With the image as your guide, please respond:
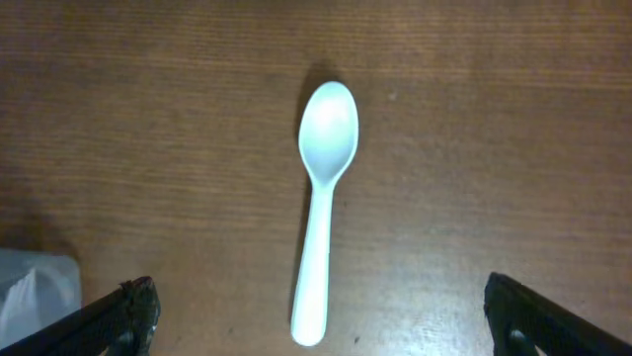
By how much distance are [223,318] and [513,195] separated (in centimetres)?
19.8

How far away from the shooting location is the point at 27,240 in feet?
0.675

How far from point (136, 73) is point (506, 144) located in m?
0.222

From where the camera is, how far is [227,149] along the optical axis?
194 mm

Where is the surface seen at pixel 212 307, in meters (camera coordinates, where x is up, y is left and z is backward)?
(-0.085, 0.066, -0.209)

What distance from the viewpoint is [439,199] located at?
193mm

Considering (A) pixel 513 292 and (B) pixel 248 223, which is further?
(B) pixel 248 223

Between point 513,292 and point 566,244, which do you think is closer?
point 513,292

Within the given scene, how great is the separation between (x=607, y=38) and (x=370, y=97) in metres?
0.135

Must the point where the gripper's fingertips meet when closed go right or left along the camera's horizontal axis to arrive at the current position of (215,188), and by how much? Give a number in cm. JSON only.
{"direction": "left", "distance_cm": 6.0}

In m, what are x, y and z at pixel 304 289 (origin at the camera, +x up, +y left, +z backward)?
(-0.069, 0.005, -0.196)

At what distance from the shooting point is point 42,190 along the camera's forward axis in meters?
0.201

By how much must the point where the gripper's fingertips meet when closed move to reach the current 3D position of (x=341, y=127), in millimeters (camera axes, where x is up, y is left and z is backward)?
(63, -16, -86)

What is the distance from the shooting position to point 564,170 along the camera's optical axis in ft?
0.619

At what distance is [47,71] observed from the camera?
7.49 inches

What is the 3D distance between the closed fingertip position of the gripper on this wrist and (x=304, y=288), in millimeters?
107

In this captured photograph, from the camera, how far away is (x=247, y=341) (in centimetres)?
21.1

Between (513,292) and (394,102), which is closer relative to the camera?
(513,292)

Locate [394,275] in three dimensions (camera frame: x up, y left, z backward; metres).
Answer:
(-0.062, -0.051, -0.201)

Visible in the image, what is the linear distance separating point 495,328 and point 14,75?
0.273 meters

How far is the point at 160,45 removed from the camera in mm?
186

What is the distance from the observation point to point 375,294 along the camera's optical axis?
8.01 inches

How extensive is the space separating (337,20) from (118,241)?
19.2 cm

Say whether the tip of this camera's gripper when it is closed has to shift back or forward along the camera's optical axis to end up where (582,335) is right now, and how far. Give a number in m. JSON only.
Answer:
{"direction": "back", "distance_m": 0.033}

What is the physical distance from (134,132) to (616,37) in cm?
28.2
